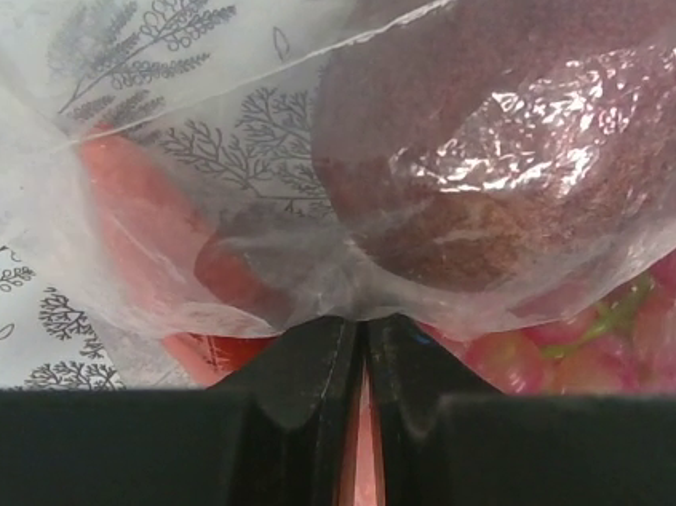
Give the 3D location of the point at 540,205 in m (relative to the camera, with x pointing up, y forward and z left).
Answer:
(0.007, 0.094, -0.031)

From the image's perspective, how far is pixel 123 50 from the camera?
11.0 centimetres

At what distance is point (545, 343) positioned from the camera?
0.129m

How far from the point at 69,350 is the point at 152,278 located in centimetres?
4.0

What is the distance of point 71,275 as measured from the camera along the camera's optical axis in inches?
5.34

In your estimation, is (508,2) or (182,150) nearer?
(508,2)

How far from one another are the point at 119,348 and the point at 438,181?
100mm

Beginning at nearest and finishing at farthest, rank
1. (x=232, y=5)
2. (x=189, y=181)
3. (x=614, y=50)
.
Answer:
(x=614, y=50)
(x=232, y=5)
(x=189, y=181)

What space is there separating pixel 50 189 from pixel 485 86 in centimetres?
8.5

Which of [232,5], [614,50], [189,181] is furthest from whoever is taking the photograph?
[189,181]

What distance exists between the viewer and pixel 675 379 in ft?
0.419

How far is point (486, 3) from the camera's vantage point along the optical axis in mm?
90

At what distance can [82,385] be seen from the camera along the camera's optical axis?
164 millimetres

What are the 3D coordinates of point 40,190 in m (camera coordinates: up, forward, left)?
(0.012, 0.123, 0.057)

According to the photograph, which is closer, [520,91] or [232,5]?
[520,91]

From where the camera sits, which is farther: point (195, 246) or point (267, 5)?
point (195, 246)

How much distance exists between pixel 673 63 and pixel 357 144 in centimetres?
4.9

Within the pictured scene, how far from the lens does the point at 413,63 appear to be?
93 millimetres

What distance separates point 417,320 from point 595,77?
5.2 centimetres

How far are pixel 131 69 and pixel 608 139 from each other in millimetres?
82

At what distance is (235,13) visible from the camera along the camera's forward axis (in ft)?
0.360

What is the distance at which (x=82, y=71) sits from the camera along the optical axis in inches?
4.37

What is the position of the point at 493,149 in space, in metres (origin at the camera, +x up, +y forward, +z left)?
(0.015, 0.091, -0.023)
